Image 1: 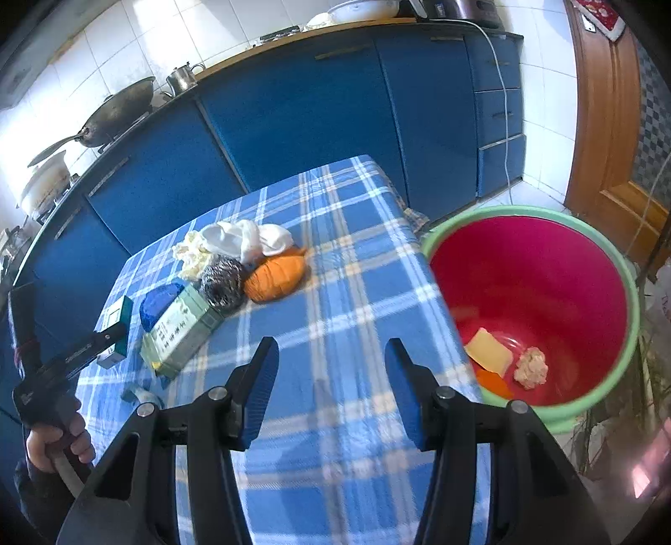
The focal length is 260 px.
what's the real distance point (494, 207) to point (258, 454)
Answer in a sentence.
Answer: The straight-line distance between point (494, 207) and point (258, 454) is 34.1 centimetres.
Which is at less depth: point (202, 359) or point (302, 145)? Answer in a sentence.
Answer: Of point (202, 359) and point (302, 145), the lower depth value goes to point (202, 359).
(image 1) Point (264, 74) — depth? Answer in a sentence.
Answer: Point (264, 74) is at a depth of 43.5 centimetres.
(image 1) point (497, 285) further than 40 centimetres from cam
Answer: no
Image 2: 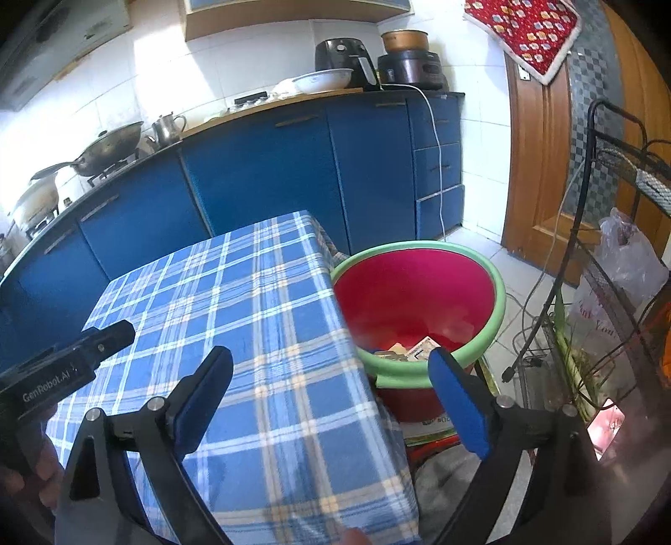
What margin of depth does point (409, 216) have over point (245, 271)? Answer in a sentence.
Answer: Subtracting the depth of point (245, 271) from that of point (409, 216) gives 74.6 centimetres.
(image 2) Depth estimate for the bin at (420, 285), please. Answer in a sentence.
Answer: Seen from the camera, the bin at (420, 285) lies at a depth of 44.2 centimetres.
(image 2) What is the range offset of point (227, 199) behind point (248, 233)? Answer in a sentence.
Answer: How much farther point (227, 199) is than point (248, 233) from the camera: 20.1 centimetres.
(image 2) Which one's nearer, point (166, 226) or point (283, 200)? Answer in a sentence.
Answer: Between point (166, 226) and point (283, 200), the lens is nearest to point (166, 226).
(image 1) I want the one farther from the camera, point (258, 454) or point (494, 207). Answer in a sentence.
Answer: Between point (258, 454) and point (494, 207), the object deeper in the scene is point (494, 207).
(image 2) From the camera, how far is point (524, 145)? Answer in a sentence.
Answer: The z-distance from the camera to point (524, 145) is 75.4 centimetres.
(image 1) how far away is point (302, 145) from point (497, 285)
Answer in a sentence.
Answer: The direct distance between point (497, 285) and point (302, 145) works out to 54.3 centimetres.
